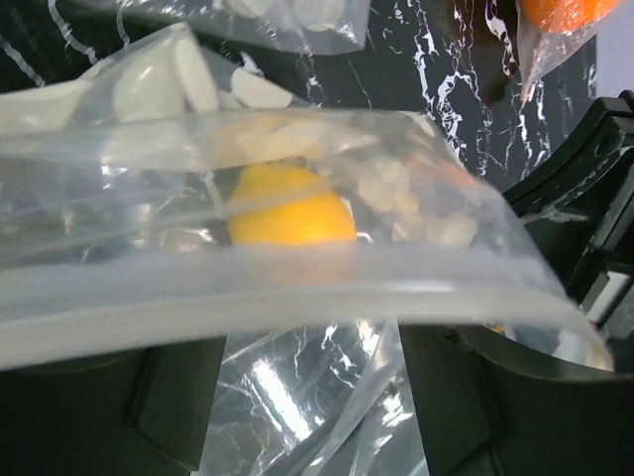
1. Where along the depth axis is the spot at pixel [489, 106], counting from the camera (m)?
0.359 meters
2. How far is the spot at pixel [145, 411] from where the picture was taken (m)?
0.076 meters
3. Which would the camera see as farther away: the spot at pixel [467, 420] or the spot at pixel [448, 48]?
The spot at pixel [448, 48]
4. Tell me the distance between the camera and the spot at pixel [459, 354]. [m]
0.086 meters
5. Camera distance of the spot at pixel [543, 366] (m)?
0.071 meters
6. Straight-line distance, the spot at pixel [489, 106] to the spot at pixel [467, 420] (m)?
0.348 meters
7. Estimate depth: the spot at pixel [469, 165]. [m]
0.363 meters
